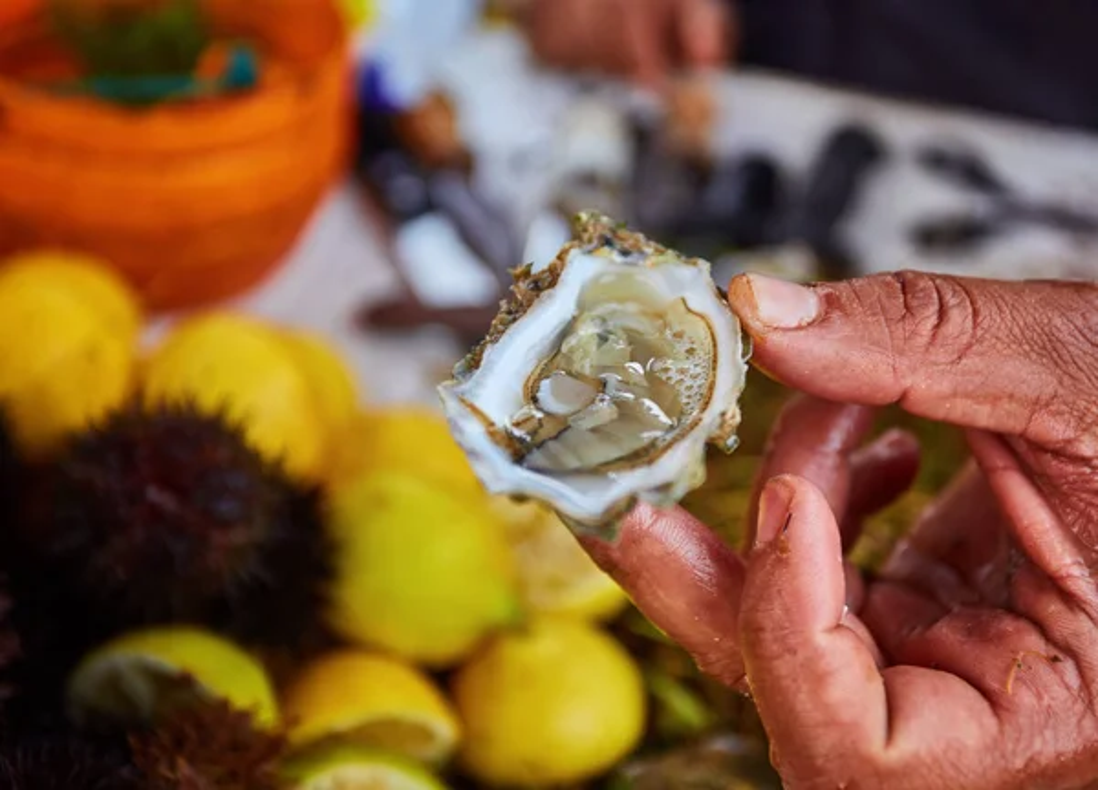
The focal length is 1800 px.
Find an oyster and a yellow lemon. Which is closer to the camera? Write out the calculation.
Oyster: at (601, 379), depth ≈ 43.9 cm
Yellow lemon: at (158, 673), depth ≈ 48.5 cm
Comparison: 43.9 < 48.5
Answer: oyster
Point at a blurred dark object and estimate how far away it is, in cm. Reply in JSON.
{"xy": [182, 531], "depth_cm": 49.7}
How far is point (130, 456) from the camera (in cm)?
50.4
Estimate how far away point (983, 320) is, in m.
0.438
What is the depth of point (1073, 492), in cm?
44.8
